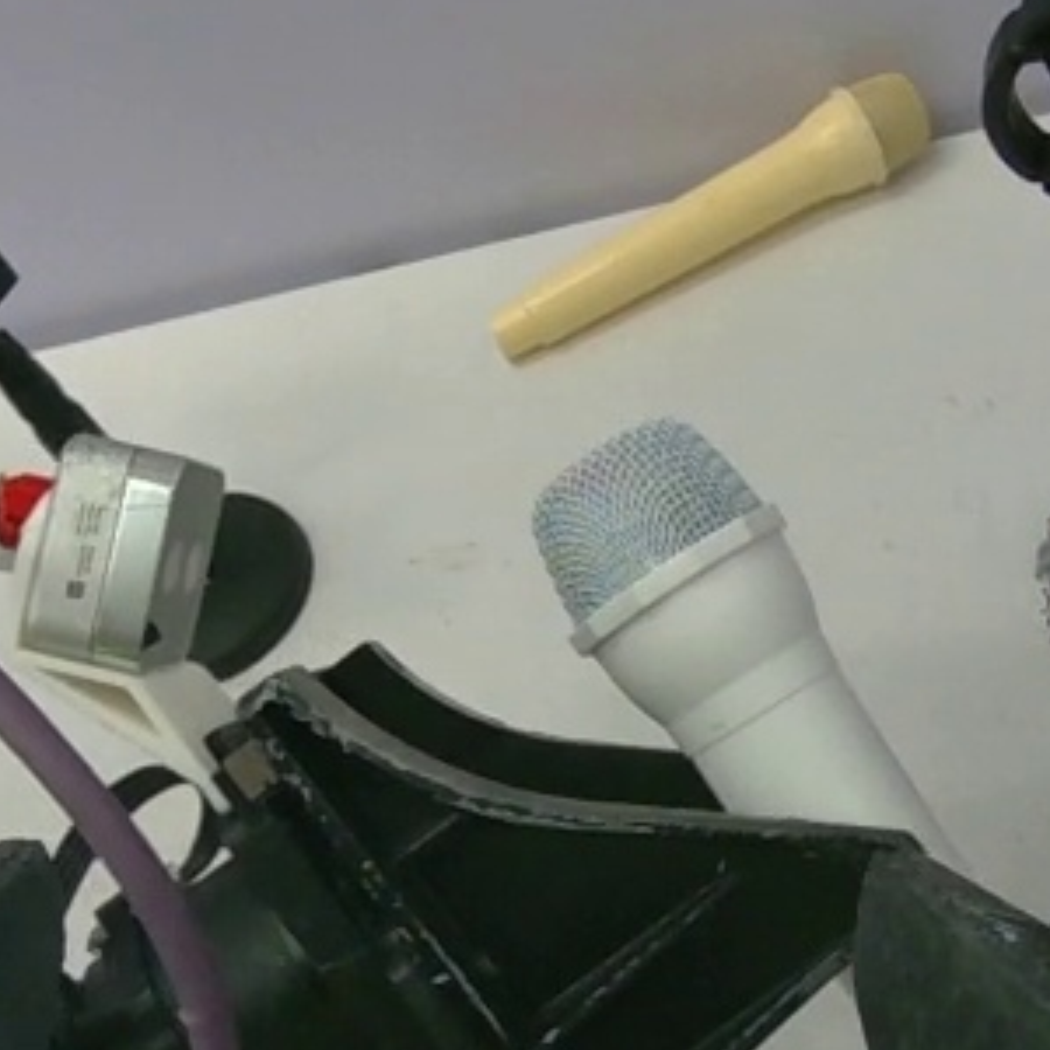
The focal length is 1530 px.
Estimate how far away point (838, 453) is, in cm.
68.5
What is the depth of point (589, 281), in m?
0.761
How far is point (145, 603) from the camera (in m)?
0.285
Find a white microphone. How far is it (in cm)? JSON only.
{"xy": [684, 589], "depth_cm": 29.0}
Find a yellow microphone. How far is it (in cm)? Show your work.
Pixel: (859, 134)
Opposite edges: (512, 360), (918, 98)
Size in pixels = sqrt((918 - 512)^2 + (360 - 98)^2) = 483 px
Actual size ≈ 23.1 cm
Distance from the camera = focal length * actual size / size in pixels = 1530 * 23.1 / 483 = 73.2 cm
